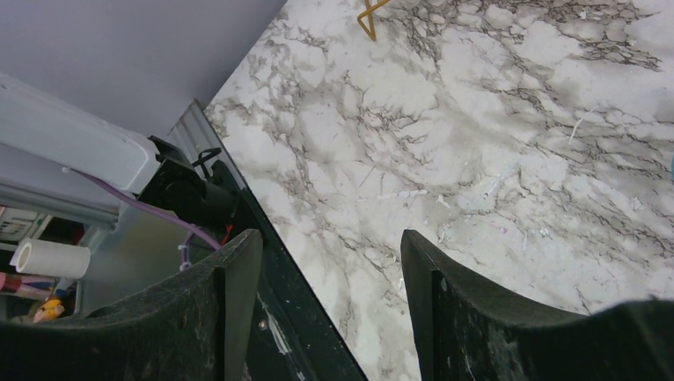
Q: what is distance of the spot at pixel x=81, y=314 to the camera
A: 74.5 centimetres.
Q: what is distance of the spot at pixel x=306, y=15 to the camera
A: 62.7 centimetres.
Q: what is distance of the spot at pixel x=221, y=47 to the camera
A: 71.5 centimetres.
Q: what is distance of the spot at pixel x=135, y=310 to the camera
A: 7.4 centimetres.
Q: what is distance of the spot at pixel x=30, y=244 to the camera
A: 73.9 centimetres.
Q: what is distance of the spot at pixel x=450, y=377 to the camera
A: 7.9 centimetres.
